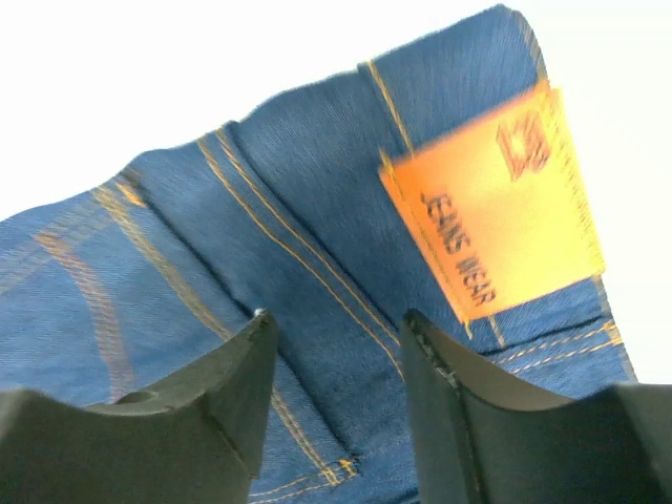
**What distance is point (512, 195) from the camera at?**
About 140 millimetres

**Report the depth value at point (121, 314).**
About 181 millimetres

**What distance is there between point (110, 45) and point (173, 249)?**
About 78 millimetres

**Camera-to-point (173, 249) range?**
About 169 millimetres

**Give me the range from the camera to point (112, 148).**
About 165 millimetres

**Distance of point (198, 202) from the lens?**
About 159 millimetres

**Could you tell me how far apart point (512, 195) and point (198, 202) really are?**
About 113 millimetres

